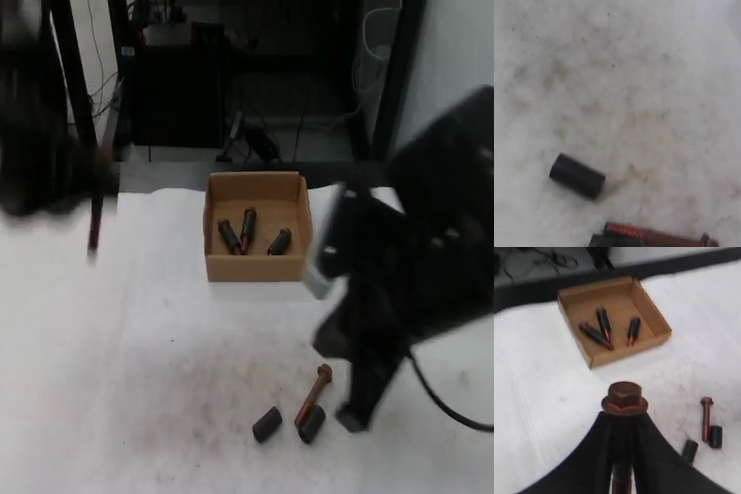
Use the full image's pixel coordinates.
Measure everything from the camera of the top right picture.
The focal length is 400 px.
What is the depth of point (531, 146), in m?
0.270
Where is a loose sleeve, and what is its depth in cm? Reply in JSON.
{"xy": [576, 176], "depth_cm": 25.3}
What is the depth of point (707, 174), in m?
0.280
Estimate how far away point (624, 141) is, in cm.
27.8
